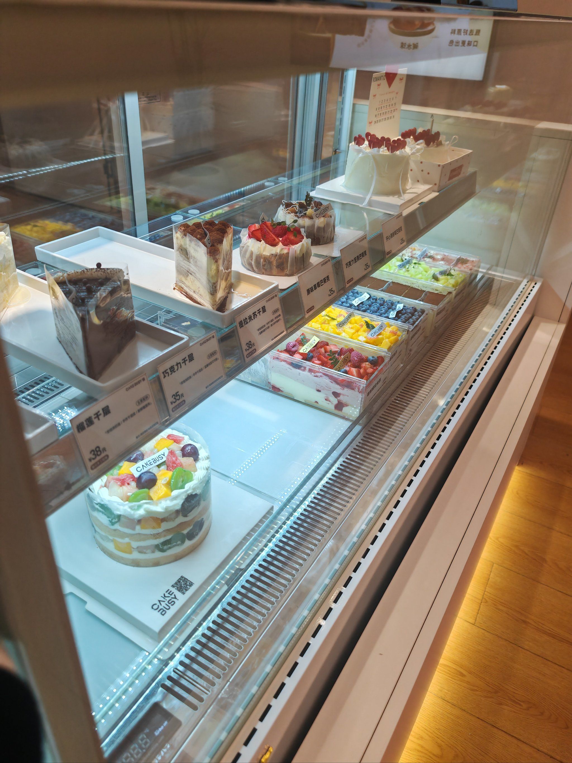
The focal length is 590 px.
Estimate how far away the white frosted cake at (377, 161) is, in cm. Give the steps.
Endpoints: (345, 165), (410, 165)
Real size ≈ 13.8 cm
Apparent size = 410 − 345 = 65 px
Depth = focal length × real size / apparent size = 590 × 13.8 / 65 = 125.3 cm
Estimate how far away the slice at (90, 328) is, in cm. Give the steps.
Endpoints: (96, 263), (96, 380)
Real size ≈ 12.5 cm
Apparent size = 380 − 263 = 117 px
Depth = focal length × real size / apparent size = 590 × 12.5 / 117 = 63.0 cm
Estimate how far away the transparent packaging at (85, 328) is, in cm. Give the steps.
Endpoints: (97, 263), (97, 380)
Real size ≈ 12.5 cm
Apparent size = 380 − 263 = 117 px
Depth = focal length × real size / apparent size = 590 × 12.5 / 117 = 63.0 cm
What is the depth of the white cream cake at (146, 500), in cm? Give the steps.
Endpoints: (166, 430), (166, 563)
Real size ≈ 17.0 cm
Apparent size = 563 − 430 = 133 px
Depth = focal length × real size / apparent size = 590 × 17.0 / 133 = 75.4 cm
